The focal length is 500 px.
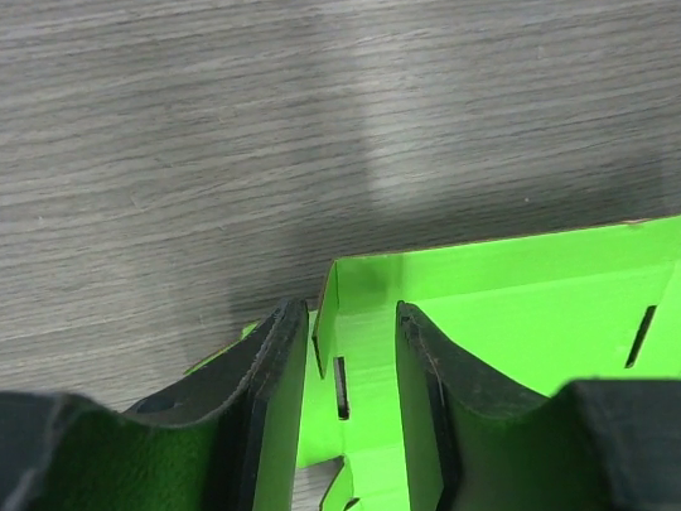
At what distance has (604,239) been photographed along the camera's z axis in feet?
0.52

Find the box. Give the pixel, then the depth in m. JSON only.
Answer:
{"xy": [523, 312], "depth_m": 0.175}

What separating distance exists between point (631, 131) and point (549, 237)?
0.219ft

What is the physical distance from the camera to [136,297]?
17.6 centimetres

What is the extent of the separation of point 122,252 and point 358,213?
8.2 centimetres

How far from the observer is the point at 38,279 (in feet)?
0.56

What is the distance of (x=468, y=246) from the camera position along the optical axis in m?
0.15

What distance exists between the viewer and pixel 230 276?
0.584 feet

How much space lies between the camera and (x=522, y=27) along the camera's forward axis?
0.17 m

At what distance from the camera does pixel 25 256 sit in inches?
6.58

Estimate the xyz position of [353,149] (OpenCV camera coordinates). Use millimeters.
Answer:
(5, -37, 171)

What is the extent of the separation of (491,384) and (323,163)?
4.29 inches

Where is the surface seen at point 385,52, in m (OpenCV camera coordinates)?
(0.015, -0.067, 0.163)

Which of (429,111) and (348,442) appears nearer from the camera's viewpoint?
(429,111)

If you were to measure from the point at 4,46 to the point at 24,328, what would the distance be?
0.300 feet

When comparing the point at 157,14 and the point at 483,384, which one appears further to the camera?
the point at 157,14

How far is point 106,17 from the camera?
0.15 meters

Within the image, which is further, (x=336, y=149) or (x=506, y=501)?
(x=336, y=149)
